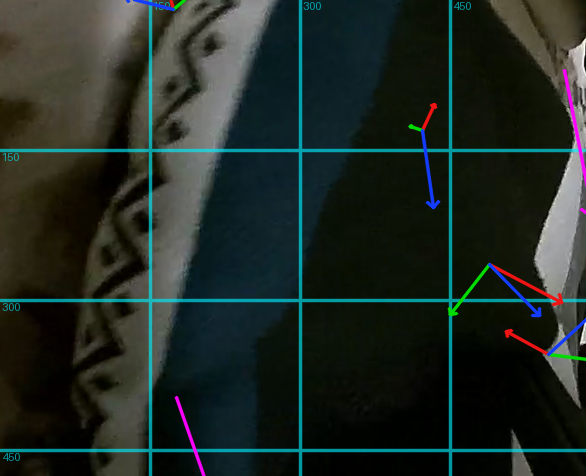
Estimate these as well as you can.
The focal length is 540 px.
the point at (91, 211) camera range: 9 cm.
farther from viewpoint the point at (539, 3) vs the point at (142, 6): The point at (539, 3).
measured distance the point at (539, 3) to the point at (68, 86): 31 cm.
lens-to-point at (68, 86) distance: 8 cm.
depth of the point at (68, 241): 8 cm.
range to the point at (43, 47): 8 cm.
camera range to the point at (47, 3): 8 cm.
